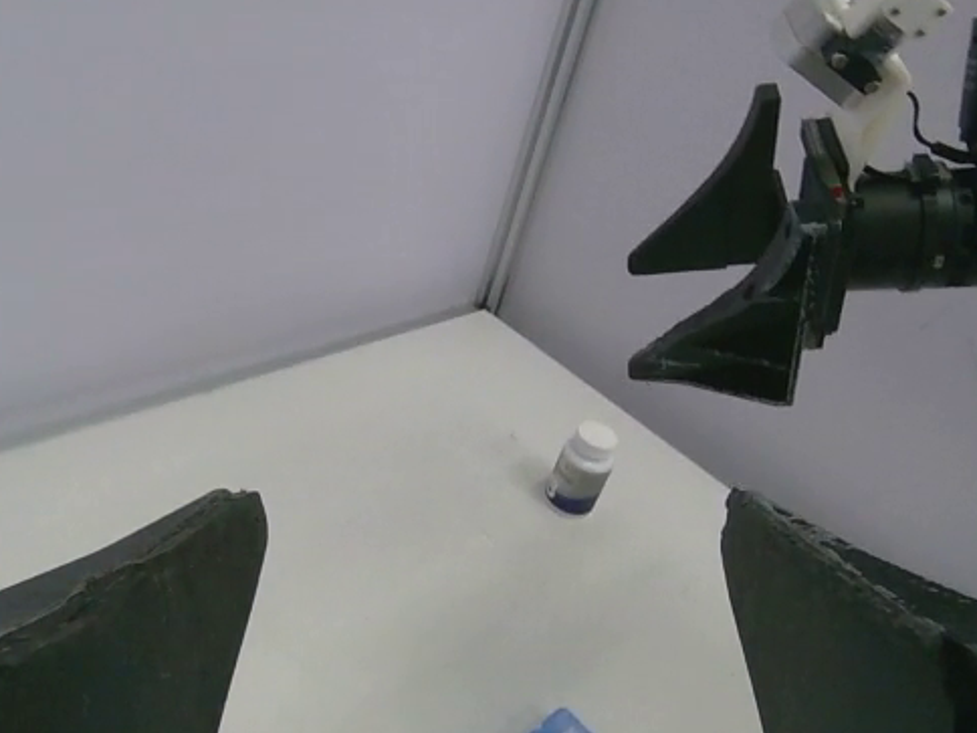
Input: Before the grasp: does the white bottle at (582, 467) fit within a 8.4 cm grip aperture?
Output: Yes
